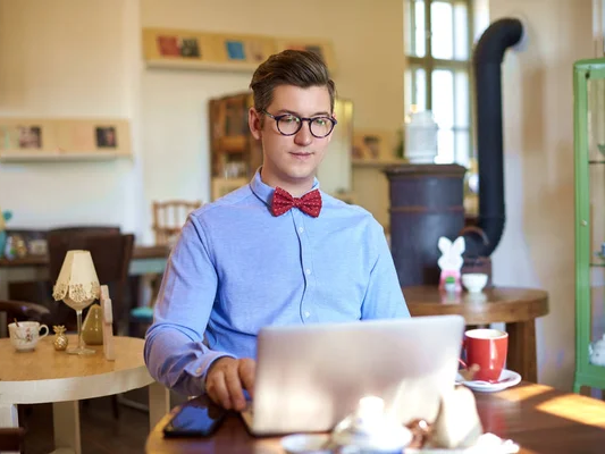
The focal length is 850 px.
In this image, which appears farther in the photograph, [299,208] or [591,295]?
[591,295]

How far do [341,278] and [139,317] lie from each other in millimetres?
3886

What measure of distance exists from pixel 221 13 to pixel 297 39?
78 centimetres

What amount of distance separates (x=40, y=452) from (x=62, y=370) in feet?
5.42

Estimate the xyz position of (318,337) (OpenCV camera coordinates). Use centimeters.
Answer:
(2, 16, 121)

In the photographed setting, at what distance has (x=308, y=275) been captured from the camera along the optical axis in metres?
1.89

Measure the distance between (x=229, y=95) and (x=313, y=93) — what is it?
5.70 meters

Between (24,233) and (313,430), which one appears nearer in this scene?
(313,430)

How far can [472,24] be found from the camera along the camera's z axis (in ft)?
34.0

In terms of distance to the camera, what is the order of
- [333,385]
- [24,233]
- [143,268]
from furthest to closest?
[24,233], [143,268], [333,385]

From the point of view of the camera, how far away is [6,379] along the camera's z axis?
94.3 inches

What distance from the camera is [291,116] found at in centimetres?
183

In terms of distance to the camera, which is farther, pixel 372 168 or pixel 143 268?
pixel 372 168

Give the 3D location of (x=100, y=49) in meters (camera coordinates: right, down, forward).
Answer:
(-1.79, -1.57, 7.51)

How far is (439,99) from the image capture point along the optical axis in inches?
401

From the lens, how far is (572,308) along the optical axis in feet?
13.3

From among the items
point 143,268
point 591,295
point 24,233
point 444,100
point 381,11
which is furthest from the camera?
point 444,100

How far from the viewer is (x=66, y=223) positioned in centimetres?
737

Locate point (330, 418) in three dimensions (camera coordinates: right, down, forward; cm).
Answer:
(4, 29, 130)

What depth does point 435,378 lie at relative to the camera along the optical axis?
129 centimetres

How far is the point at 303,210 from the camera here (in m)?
1.96

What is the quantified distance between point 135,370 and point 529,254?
2380mm

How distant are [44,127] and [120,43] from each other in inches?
41.7
